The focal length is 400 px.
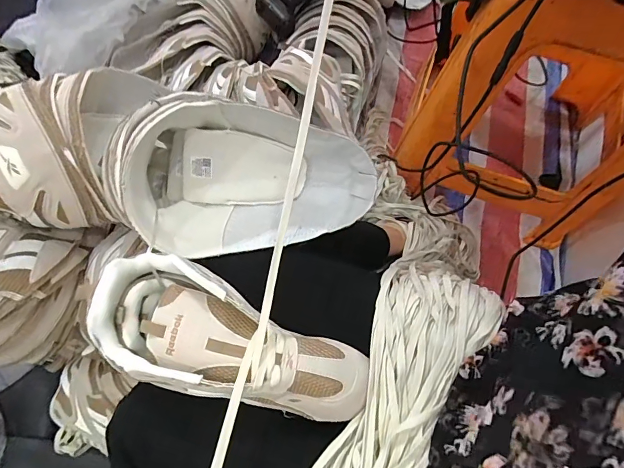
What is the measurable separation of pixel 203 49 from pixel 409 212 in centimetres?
49.0

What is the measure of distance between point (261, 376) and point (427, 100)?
1.684 ft

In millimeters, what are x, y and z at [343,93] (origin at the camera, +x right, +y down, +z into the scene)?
(56, -253, 711)

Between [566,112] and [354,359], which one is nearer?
[354,359]

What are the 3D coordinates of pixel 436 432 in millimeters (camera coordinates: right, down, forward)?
(111, 177, 353)

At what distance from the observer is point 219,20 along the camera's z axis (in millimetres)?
763

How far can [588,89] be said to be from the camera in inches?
31.35

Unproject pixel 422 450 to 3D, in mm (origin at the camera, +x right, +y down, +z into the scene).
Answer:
(97, 191, 349)

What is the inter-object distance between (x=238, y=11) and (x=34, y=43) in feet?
1.218

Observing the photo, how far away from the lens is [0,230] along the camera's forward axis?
422mm

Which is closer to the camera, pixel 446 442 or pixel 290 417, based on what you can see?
pixel 446 442

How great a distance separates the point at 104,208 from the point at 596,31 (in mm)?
578

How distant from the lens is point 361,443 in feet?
1.200

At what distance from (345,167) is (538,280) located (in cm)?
52.0

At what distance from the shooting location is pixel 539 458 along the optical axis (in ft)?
0.772

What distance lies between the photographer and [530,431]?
24.6 centimetres

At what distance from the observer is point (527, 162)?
2.862 ft

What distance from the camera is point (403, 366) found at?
38.0 cm

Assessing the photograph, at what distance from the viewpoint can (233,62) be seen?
723mm

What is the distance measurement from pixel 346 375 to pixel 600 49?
439mm

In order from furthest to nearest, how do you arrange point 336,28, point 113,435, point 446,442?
1. point 336,28
2. point 113,435
3. point 446,442

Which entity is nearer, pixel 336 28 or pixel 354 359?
pixel 354 359

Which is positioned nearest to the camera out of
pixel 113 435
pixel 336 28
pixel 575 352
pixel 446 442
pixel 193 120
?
pixel 575 352
